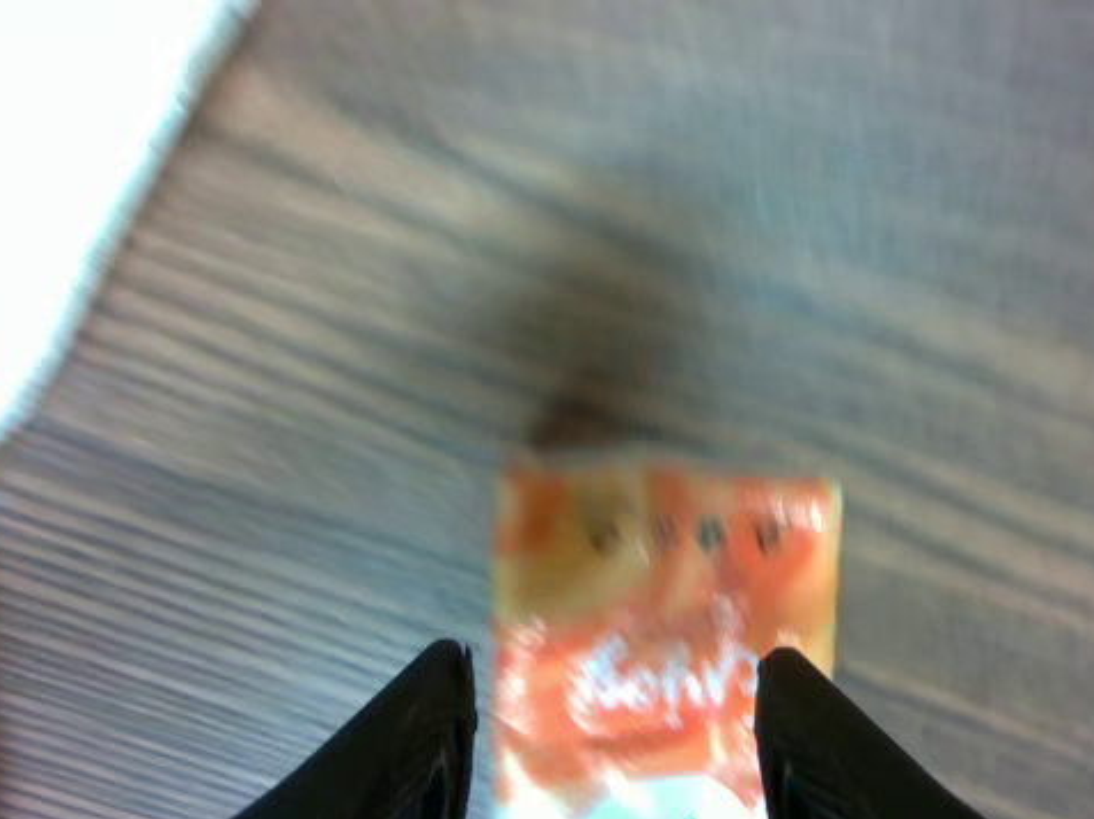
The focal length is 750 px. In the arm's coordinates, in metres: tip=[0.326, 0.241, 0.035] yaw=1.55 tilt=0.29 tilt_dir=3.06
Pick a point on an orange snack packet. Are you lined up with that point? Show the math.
Orange snack packet: pixel (666, 563)
Going straight down, the gripper lands at: (618, 631)
Error right in the picture ≈ 0.007 m
Error up in the picture ≈ 0.010 m
Picture right, in the arm's axes = (cos(yaw), sin(yaw)) = (cos(1.55), sin(1.55)) = (0.021, 1.000)
Picture up, in the arm's axes = (-sin(yaw), cos(yaw)) = (-1.000, 0.021)
Move = error right × picture right + error up × picture up = 0.007 × (0.021, 1.000) + 0.010 × (-1.000, 0.021) = (-0.010, 0.007) m
Target = tip + move = (0.326, 0.241) + (-0.010, 0.007) = (0.316, 0.248) m
Distance to move = √((-0.010)² + 0.007²) = 0.012 m
Lined up (within 0.02 m)? 0.012 < 0.02, so yes
